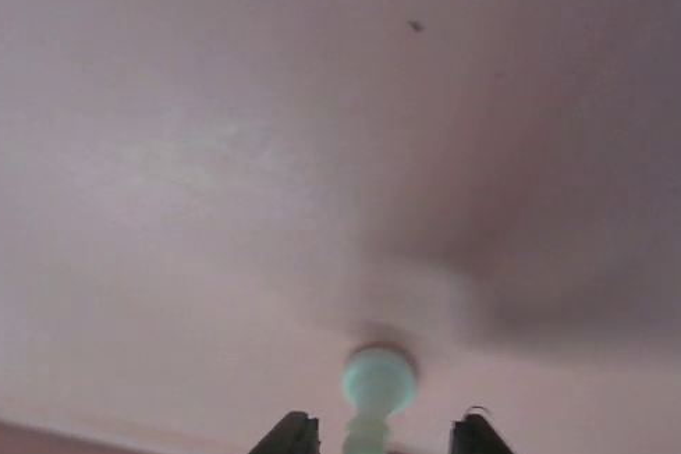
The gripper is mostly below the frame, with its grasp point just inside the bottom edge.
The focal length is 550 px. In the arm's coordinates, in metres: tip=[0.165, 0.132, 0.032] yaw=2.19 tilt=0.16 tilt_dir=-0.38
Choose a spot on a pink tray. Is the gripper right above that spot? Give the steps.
Pink tray: pixel (241, 148)
Spot straight below the gripper: (402, 372)
Gap right in the picture ≈ -0.029 m
Gap up in the picture ≈ 0.045 m
Picture right, in the arm's axes = (cos(yaw), sin(yaw)) = (cos(2.19), sin(2.19)) = (-0.580, 0.814)
Picture up, in the arm's axes = (-sin(yaw), cos(yaw)) = (-0.814, -0.580)
Move = gap right × picture right + gap up × picture up = -0.029 × (-0.580, 0.814) + 0.045 × (-0.814, -0.580) = (-0.020, -0.050) m
New position = tip + move = (0.165, 0.132) + (-0.020, -0.050) = (0.145, 0.082) m
Distance to move = √((-0.020)² + (-0.050)²) = 0.054 m
Lined up (within 0.02 m)? 0.054 ≥ 0.02, so no
